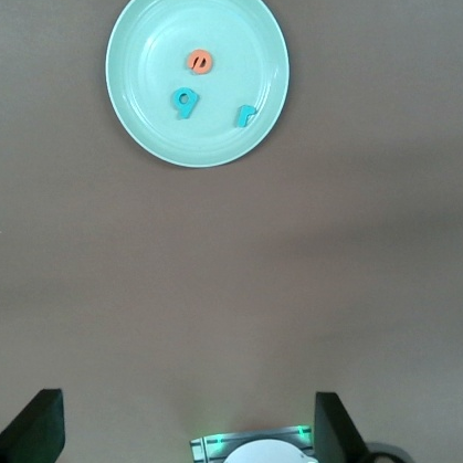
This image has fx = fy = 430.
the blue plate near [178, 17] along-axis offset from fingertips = 12.9in
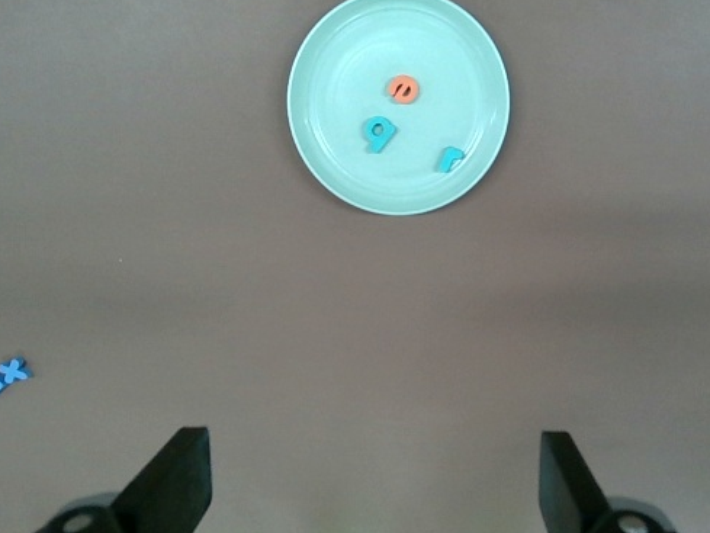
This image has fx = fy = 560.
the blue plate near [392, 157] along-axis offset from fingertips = 15.1in
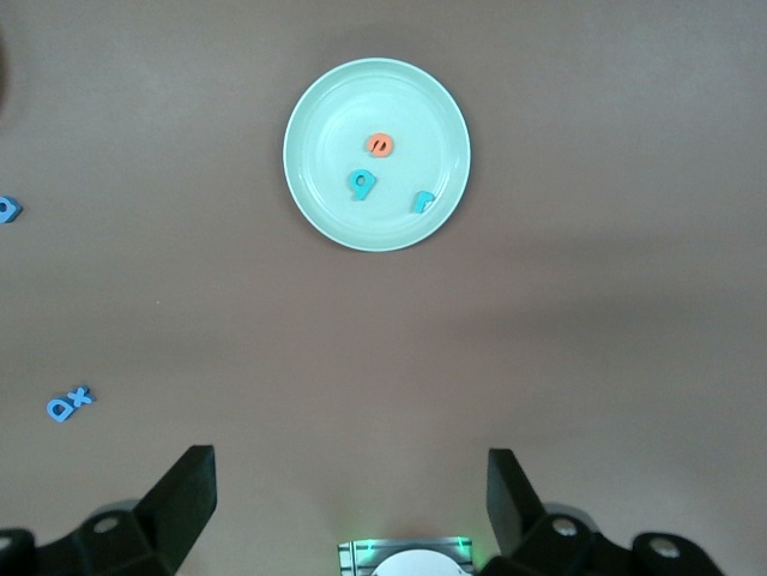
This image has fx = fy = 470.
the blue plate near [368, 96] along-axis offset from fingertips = 14.0in
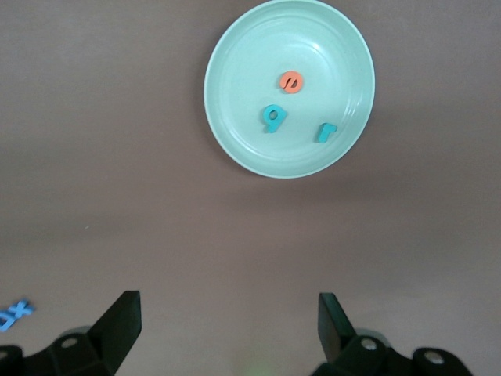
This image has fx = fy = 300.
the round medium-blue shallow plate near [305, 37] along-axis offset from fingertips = 8.0in
